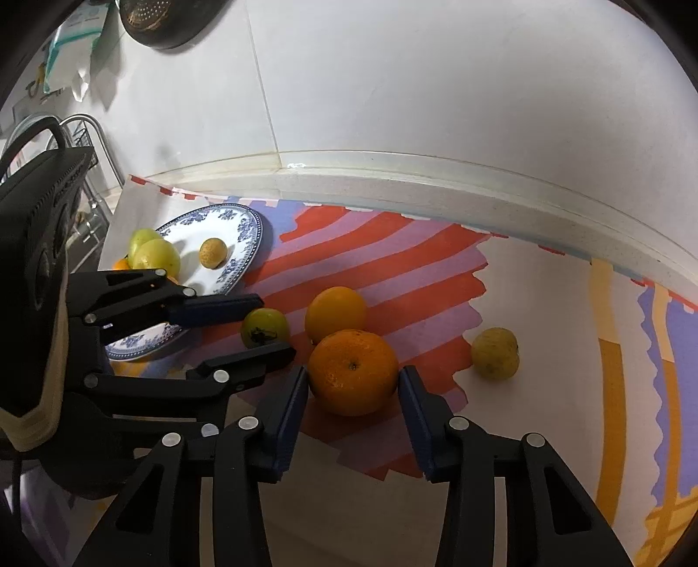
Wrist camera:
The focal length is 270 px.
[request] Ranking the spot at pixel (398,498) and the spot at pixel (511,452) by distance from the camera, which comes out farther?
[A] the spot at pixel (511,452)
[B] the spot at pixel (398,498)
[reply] [B]
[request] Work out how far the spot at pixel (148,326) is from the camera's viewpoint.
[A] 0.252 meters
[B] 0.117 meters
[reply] [B]
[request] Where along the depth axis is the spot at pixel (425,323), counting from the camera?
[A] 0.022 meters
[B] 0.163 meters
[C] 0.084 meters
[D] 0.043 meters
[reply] [B]
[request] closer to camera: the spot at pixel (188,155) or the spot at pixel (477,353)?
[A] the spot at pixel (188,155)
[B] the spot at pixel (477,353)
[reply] [B]
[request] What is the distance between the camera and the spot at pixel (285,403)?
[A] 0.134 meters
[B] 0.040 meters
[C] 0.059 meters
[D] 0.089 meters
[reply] [D]
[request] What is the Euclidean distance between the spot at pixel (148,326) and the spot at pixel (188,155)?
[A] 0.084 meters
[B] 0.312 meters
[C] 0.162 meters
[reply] [B]
